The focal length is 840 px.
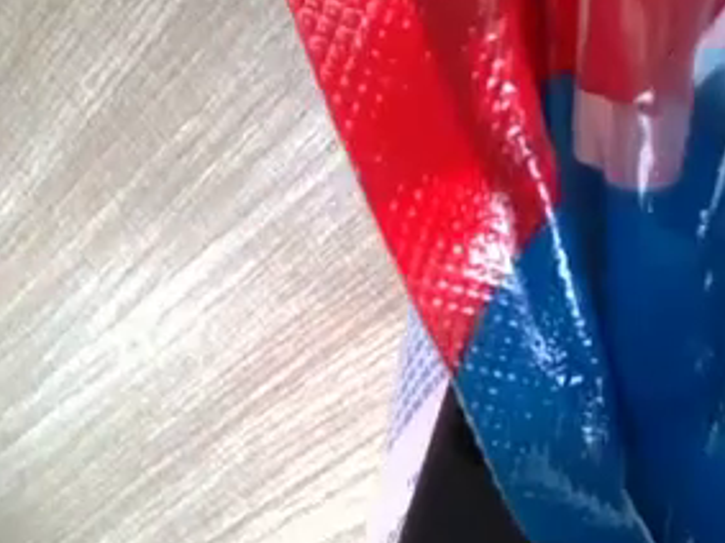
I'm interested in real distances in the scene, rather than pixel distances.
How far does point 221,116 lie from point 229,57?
15 mm

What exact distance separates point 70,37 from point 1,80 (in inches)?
1.24

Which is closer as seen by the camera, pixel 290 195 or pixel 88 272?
pixel 290 195

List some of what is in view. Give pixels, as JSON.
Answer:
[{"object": "pouch", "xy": [659, 185]}]

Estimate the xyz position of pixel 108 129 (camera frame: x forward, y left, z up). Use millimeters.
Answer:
(241, 66, 39)

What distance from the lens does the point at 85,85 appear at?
0.790ft

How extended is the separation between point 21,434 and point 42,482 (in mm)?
18

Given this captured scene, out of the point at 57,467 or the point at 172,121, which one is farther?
the point at 57,467

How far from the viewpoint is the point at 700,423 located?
6.0 cm

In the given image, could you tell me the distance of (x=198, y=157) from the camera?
0.228m

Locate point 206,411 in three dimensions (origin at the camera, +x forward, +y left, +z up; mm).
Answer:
(257, 44, -40)

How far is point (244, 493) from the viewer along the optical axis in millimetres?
260

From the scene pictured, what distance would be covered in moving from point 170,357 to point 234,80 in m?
0.087

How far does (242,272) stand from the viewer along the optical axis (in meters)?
0.233

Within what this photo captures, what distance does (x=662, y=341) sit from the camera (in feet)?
0.199

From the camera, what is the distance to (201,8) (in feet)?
0.698

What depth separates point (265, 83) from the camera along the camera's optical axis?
0.688ft
